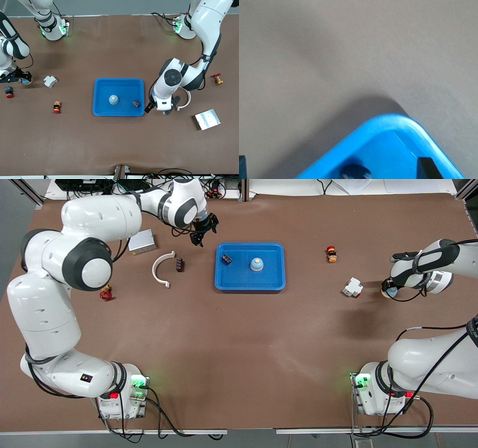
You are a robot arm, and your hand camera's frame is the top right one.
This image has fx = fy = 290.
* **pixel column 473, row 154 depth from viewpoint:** 29.9cm
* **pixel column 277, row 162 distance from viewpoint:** 27.7cm
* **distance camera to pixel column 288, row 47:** 25.1cm
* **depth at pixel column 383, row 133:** 27.9cm
